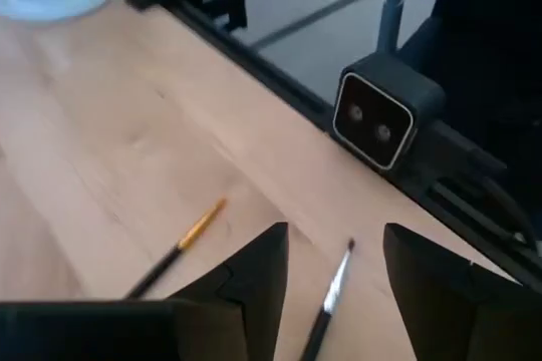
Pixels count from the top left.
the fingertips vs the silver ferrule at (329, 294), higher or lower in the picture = higher
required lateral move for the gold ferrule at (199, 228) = left
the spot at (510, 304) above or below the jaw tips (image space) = below
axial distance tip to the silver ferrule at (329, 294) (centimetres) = 3
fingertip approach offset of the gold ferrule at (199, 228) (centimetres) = 5
